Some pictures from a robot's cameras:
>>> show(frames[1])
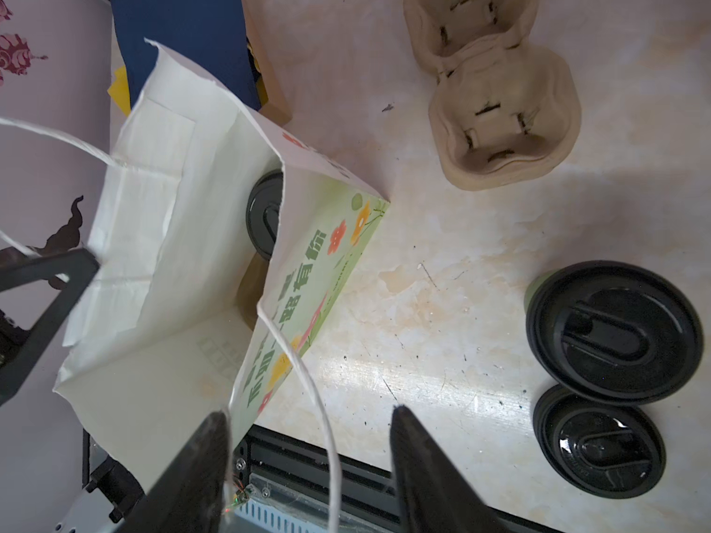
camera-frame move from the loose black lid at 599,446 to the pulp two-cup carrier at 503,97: 69 millimeters to the left, 297 millimeters up and 25 millimeters forward
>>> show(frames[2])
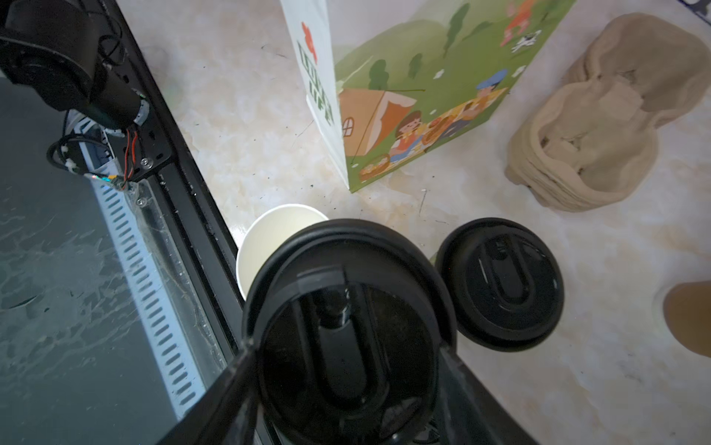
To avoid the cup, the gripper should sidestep right.
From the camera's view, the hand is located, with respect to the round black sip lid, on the left.
